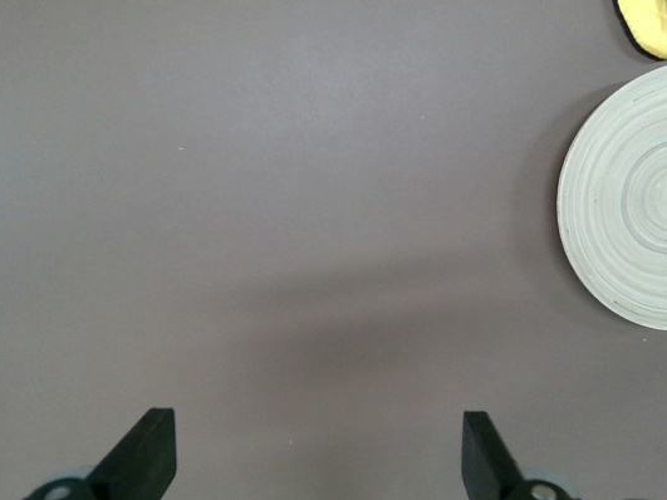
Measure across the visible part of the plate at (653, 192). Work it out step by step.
Actual size ~ 28.8 cm
Opposite edges: (653, 70), (653, 327)
Size in pixels = 327 - 70 = 257 px
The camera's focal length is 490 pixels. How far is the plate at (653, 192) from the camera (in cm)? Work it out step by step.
Depth = focal length * actual size / size in pixels = 490 * 28.8 / 257 = 54.9 cm
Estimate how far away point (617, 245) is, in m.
0.557
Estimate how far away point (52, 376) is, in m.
0.601
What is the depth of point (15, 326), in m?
0.592
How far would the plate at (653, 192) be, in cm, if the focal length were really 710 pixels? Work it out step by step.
Depth = focal length * actual size / size in pixels = 710 * 28.8 / 257 = 79.6 cm
